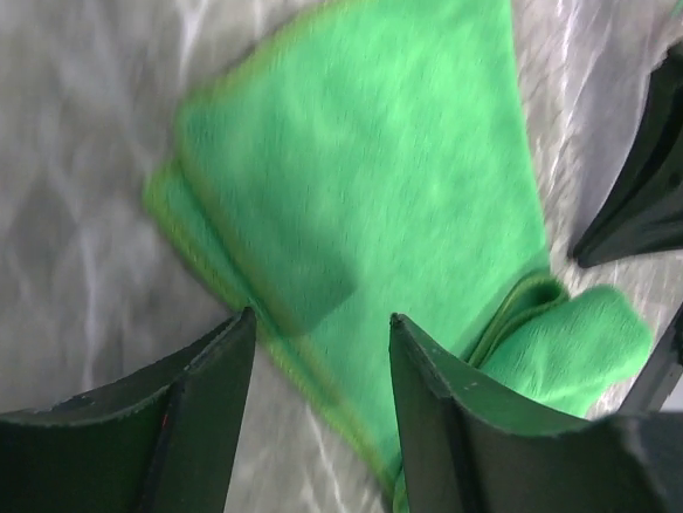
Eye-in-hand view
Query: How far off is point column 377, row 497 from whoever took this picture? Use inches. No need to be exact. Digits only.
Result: 9
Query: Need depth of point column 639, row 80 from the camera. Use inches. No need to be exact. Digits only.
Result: 12
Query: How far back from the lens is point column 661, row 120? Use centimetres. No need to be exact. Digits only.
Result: 23
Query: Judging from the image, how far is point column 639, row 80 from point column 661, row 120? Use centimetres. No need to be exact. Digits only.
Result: 9
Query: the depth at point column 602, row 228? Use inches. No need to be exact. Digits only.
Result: 11
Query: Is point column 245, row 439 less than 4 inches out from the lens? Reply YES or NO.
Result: NO.
